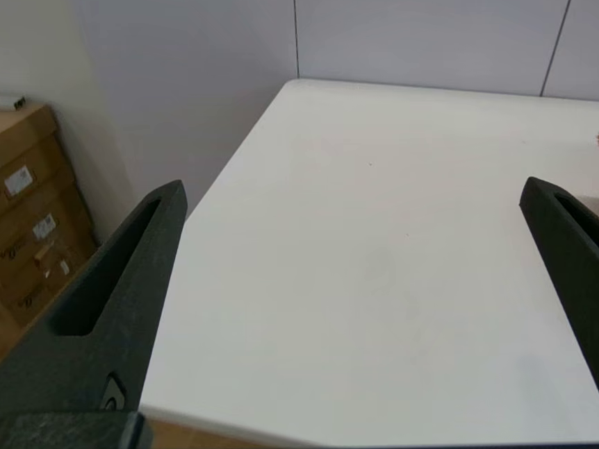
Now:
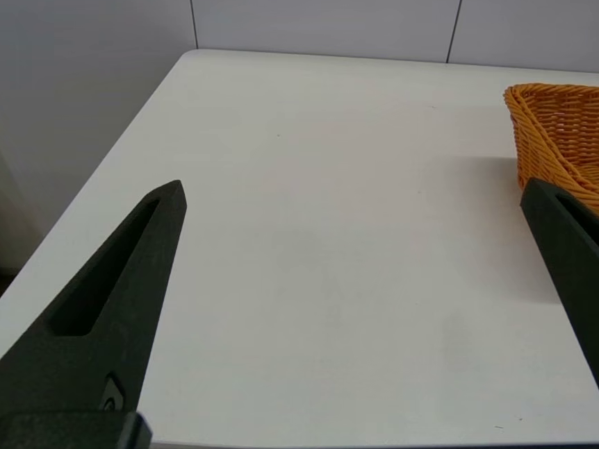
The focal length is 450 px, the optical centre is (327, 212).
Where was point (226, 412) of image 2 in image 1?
[315, 415]
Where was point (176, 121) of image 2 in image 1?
[279, 147]
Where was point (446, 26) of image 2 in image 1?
[542, 61]
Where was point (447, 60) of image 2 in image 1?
[542, 94]
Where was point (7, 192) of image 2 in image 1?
[123, 197]
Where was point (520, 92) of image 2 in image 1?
out of view
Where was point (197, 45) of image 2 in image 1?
[299, 74]
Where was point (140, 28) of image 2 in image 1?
[249, 60]
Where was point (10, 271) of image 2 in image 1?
hidden
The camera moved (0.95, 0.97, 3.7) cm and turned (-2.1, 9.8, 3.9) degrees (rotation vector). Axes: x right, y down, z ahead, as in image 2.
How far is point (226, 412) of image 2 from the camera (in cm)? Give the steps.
In image 1: (315, 415)
Lens distortion: small
Without the rotation = (315, 415) rotated by (2.1, -9.8, -3.9) degrees = (251, 402)
Shift in x = 251 - 226 = 25 px
Pixels from centre = 251 - 327 = -76 px
Depth = (focal length * move right - pixels from centre * move ahead) / shift = (450 * 0.95 - (-76) * 3.7) / 25 = (427.5 - (-281.2)) / 25 = 708.7 / 25 = 28.3 cm
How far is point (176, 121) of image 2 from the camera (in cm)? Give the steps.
In image 1: (279, 147)
Lens distortion: small
Without the rotation = (279, 147) rotated by (2.1, -9.8, -3.9) degrees = (193, 134)
Shift in x = 193 - 176 = 17 px
Pixels from centre = 193 - 327 = -134 px
Depth = (focal length * move right - pixels from centre * move ahead) / shift = (450 * 0.95 - (-134) * 3.7) / 17 = (427.5 - (-495.8)) / 17 = 923.3 / 17 = 54.3 cm
